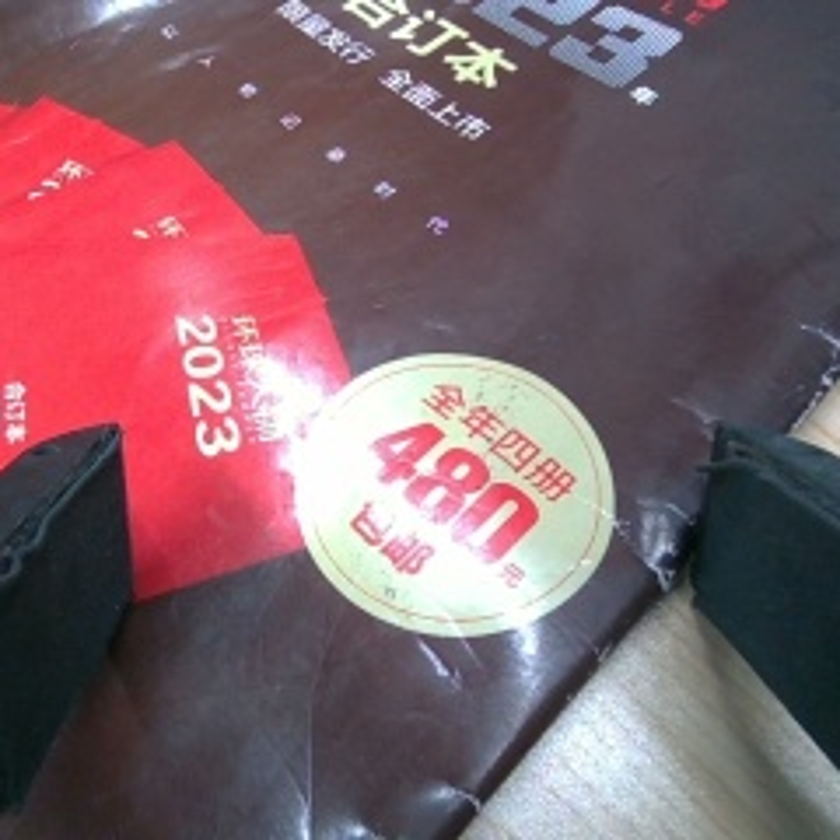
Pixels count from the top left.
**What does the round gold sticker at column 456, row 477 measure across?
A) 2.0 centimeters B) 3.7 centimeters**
B) 3.7 centimeters

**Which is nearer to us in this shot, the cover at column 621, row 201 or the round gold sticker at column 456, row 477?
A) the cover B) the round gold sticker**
B) the round gold sticker

